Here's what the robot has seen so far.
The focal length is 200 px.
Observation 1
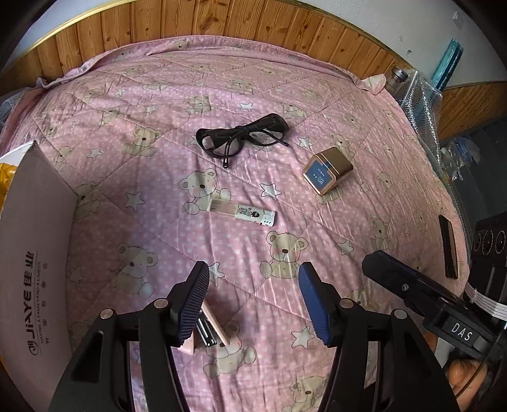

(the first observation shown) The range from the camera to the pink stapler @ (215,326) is 0.159 metres.
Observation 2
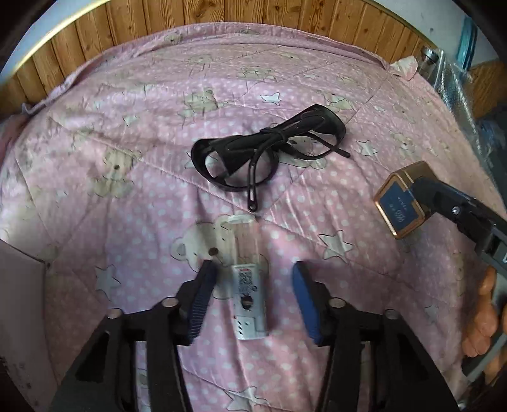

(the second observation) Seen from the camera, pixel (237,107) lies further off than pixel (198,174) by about 0.043 metres.
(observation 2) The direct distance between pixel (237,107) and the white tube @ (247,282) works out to 0.182 metres.
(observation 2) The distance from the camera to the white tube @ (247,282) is 0.120 metres.
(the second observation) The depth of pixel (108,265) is 0.117 metres.
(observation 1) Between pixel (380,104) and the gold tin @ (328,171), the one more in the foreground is the gold tin @ (328,171).
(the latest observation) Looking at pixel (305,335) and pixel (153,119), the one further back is pixel (153,119).
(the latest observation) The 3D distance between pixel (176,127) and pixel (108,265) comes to 0.146 metres.
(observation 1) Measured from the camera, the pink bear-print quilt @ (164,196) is 0.223 metres away.
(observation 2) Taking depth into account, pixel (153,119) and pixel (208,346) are 0.226 metres apart.
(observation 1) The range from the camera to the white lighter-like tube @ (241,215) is 0.235 metres.
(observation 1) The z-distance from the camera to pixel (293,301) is 0.204 metres.
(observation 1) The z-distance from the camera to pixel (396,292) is 0.104 metres.
